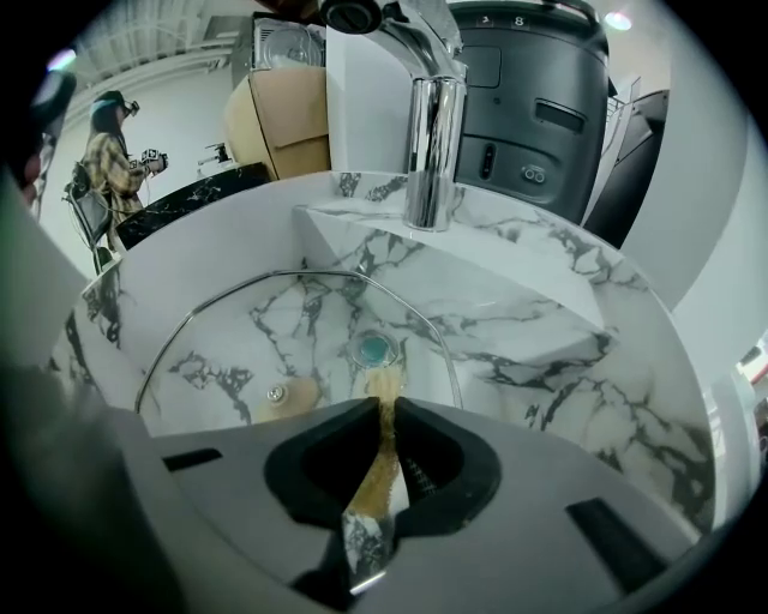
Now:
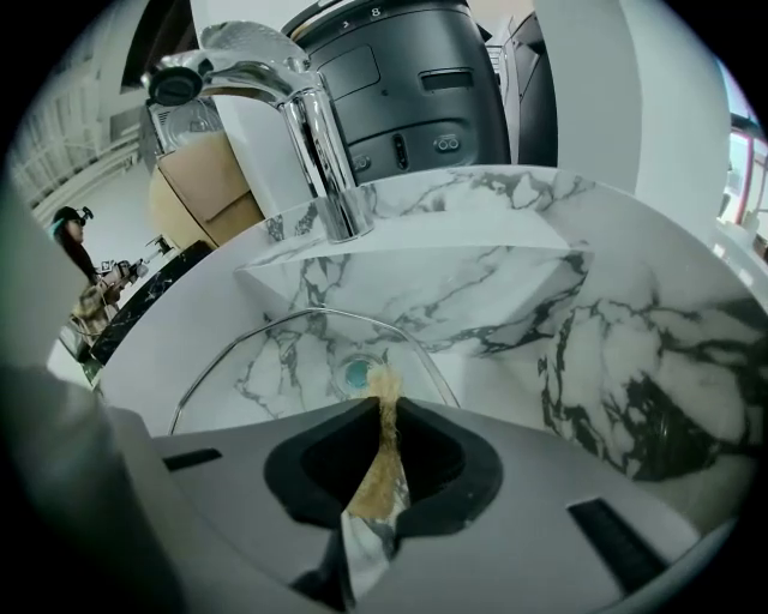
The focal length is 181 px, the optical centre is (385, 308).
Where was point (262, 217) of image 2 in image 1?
[330, 165]
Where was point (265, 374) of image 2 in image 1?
[284, 314]
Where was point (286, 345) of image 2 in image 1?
[312, 295]
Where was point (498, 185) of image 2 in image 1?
[571, 245]
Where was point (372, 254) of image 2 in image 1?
[443, 254]
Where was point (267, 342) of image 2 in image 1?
[295, 284]
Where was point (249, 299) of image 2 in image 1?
[296, 238]
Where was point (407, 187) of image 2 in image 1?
[493, 206]
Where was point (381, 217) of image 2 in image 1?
[455, 220]
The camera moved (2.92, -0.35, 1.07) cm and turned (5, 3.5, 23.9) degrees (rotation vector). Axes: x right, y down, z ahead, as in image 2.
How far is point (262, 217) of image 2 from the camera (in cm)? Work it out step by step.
Match in image 1: (330, 165)
Lens distortion: too large to triangulate
Depth by eye ≈ 55.6 cm
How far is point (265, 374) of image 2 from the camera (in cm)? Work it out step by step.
Match in image 1: (284, 314)
Lens distortion: too large to triangulate
Depth by eye ≈ 23.0 cm
